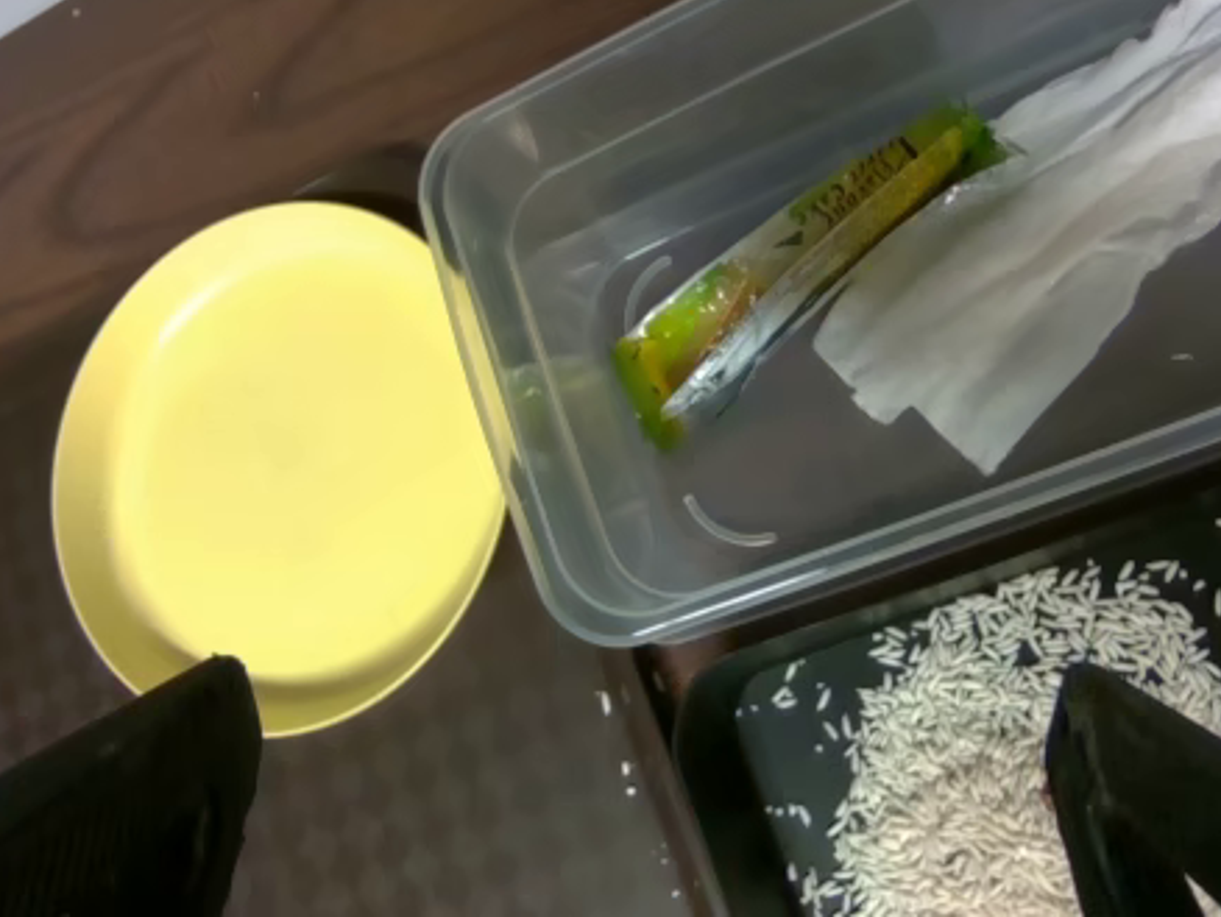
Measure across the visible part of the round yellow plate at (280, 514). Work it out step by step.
Actual span: about 18.4 cm
Edge pixels: (194, 237), (337, 718)
Apparent span = sqrt((337 - 194)^2 + (718 - 237)^2) = 502 px
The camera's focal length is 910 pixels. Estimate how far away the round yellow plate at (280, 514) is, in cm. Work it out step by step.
Distance from the camera = focal length * actual span / apparent span = 910 * 18.4 / 502 = 33.4 cm
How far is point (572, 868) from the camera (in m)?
0.28
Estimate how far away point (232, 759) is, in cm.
8.9
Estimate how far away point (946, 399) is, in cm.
26.0
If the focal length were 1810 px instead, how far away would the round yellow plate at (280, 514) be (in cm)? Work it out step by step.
Distance from the camera = focal length * actual span / apparent span = 1810 * 18.4 / 502 = 66.3 cm
